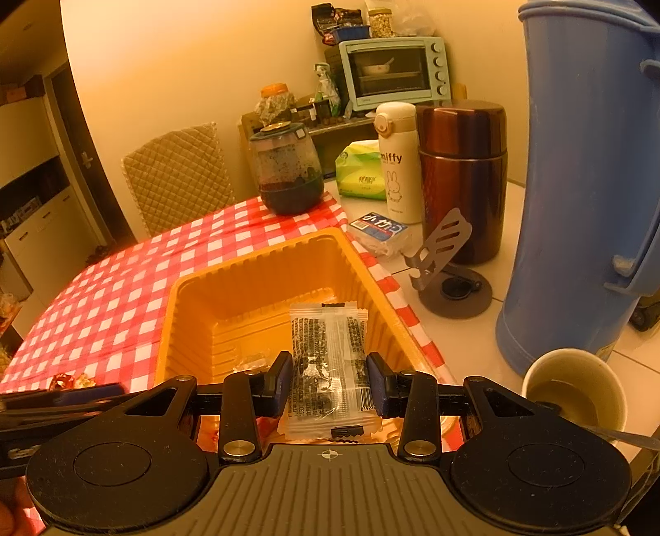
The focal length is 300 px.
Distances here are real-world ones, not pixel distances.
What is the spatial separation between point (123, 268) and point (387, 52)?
1160 mm

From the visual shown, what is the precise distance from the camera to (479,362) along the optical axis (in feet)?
0.860

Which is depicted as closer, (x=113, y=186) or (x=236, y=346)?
(x=236, y=346)

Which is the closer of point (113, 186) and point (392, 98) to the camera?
point (392, 98)

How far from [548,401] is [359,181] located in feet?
1.582

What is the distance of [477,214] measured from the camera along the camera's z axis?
32.5 cm

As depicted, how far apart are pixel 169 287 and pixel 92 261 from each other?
2.752 m

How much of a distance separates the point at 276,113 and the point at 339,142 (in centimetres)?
30.1

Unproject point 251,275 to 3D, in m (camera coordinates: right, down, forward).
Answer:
(-0.092, -0.012, 0.357)

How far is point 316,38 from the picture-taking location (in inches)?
41.86

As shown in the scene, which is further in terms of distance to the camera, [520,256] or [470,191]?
[470,191]

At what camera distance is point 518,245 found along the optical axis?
226mm

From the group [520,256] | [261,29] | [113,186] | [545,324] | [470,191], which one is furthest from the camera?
[113,186]

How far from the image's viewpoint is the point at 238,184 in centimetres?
136.5

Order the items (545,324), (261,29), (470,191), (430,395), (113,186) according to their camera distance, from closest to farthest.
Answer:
1. (430,395)
2. (545,324)
3. (470,191)
4. (261,29)
5. (113,186)

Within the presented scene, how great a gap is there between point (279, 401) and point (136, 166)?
1292mm

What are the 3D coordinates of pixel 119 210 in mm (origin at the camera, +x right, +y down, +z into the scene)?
(-2191, -788, 2633)

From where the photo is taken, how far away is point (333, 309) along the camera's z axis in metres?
0.164

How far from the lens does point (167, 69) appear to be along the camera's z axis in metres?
0.980

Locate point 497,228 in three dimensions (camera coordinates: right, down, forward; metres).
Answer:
(0.211, -0.071, 0.342)

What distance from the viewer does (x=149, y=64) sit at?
94.0cm

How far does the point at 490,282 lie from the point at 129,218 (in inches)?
63.45

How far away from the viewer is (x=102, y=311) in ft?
1.495
